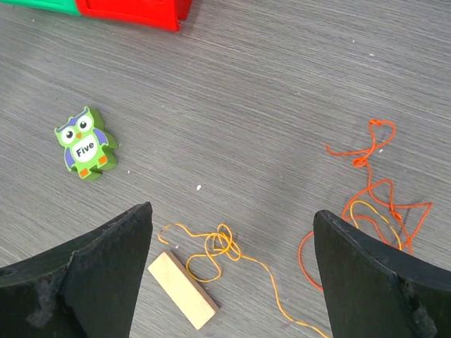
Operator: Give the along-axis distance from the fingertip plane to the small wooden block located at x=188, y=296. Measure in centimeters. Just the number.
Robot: 3.1
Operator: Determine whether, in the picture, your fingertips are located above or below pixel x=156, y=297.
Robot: Above.
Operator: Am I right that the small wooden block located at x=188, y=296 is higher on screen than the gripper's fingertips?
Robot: No.
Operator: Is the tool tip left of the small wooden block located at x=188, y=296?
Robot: No.
